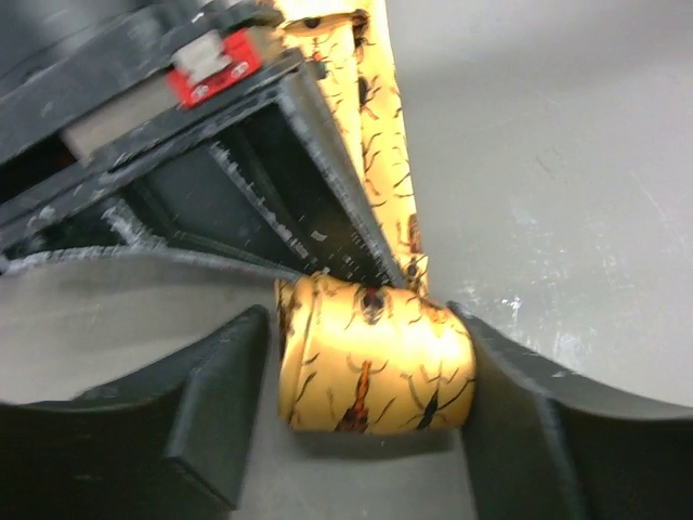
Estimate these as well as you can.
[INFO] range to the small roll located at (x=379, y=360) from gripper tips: 37mm
